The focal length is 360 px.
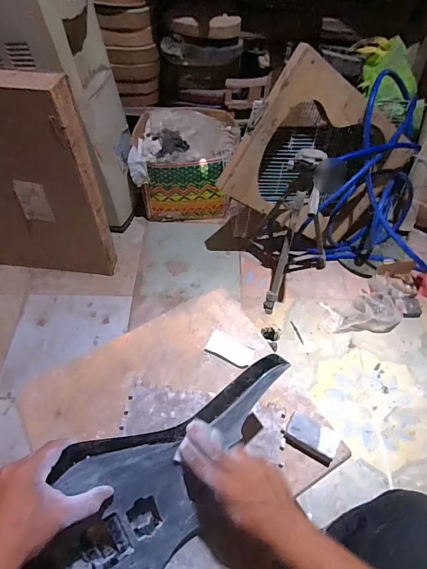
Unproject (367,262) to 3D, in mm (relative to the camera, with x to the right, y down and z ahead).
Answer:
(591, -82, 1411)

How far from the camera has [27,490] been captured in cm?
34.5

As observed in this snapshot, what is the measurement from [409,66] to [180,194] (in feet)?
3.288

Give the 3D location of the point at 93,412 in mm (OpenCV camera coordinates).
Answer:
(-236, 253, 689)

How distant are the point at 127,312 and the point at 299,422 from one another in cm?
78.9

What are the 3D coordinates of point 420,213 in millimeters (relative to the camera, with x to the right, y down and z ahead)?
(793, -268, 1432)

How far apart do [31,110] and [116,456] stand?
130.3 cm

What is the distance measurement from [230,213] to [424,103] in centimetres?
77.5

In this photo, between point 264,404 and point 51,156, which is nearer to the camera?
point 264,404

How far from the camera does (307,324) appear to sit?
128.2 cm

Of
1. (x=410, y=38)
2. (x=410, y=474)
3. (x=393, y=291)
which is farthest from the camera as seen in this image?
(x=410, y=38)

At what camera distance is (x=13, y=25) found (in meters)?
0.946

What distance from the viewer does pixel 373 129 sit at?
1.224 m

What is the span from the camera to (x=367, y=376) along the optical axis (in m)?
1.150

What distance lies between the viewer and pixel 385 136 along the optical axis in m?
1.219

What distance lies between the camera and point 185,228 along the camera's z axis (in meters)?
1.581

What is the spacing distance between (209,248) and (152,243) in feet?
0.795

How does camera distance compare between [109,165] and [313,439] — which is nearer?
[313,439]

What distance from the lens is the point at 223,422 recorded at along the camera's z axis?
0.470 metres

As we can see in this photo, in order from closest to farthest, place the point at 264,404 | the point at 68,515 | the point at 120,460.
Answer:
1. the point at 68,515
2. the point at 120,460
3. the point at 264,404

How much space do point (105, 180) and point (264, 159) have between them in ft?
1.831

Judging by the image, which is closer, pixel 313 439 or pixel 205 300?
pixel 313 439

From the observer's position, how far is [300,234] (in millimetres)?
1305
